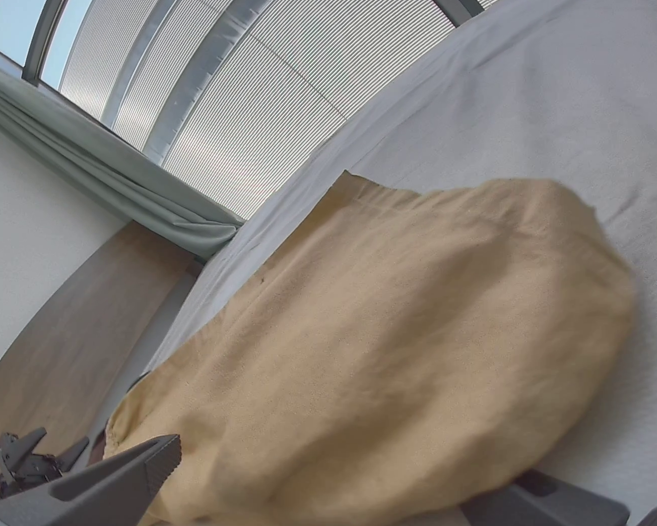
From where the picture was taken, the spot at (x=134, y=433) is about 22 centimeters away.
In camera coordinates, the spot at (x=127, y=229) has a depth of 107 centimeters.
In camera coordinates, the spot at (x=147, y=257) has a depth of 108 centimeters.
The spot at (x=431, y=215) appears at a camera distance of 11 centimeters.
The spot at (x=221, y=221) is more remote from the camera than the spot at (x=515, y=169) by 106 centimeters.
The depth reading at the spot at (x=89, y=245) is 90 centimeters.
